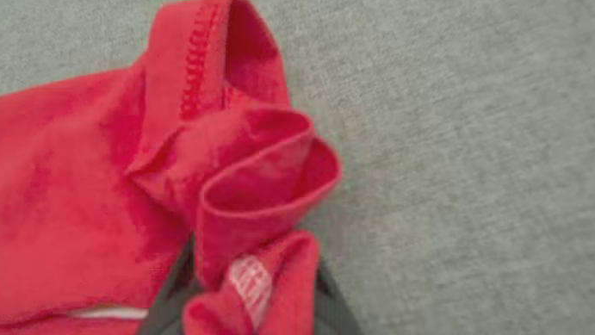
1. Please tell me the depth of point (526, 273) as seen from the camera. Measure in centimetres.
8.6
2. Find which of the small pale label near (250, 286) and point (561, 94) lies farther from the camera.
point (561, 94)
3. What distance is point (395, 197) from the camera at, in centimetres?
9.7
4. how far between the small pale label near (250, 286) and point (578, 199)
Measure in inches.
2.6
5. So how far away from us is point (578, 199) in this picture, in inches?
3.6
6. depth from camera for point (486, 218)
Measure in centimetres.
9.2
